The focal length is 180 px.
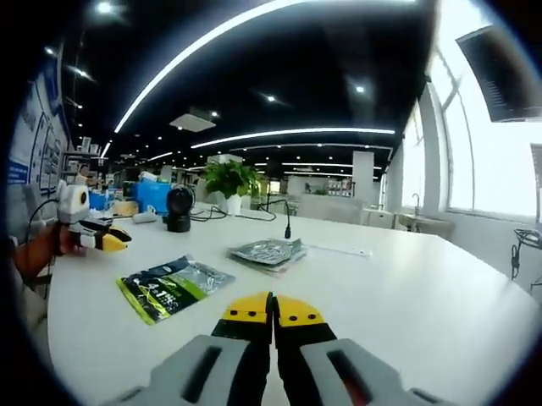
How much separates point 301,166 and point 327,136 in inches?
47.40

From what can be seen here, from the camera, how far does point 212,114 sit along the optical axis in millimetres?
3599

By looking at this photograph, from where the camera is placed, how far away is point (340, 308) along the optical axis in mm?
197

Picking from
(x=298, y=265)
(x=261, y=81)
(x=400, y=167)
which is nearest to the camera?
(x=298, y=265)

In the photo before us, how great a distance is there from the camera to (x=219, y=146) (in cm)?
539.2

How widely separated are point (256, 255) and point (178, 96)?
3.978 meters

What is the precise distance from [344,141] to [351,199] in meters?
4.254

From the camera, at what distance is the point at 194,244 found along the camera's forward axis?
1.300 ft

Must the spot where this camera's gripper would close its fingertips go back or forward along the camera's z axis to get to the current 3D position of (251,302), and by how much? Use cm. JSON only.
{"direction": "back", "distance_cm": 3.8}

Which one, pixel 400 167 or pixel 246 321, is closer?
pixel 246 321

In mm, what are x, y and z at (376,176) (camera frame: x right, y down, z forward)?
(3177, -1070, 5271)

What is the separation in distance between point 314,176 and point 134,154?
691.7 centimetres

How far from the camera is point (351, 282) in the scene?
275 millimetres

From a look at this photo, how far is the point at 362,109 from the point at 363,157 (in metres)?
2.282

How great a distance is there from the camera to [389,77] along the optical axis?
1.814 meters

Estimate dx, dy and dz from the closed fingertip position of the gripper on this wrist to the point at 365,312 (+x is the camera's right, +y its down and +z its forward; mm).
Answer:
(97, 78, 55)

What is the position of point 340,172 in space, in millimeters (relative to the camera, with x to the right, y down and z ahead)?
(1788, -1097, 5104)

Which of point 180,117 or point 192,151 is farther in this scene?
point 192,151

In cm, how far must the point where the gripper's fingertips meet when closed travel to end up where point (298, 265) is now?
23.0

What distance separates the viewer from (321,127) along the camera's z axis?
12.570ft

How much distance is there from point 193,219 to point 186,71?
9.695ft

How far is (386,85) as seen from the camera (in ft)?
6.618

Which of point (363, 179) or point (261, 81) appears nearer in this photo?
point (261, 81)

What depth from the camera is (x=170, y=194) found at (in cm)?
46.9

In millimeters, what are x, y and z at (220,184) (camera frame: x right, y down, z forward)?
(-322, -129, 924)

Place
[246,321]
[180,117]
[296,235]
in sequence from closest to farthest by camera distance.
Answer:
[246,321] → [296,235] → [180,117]

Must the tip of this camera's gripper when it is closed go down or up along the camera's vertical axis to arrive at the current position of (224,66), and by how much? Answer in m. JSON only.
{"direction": "up", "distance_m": 2.291}
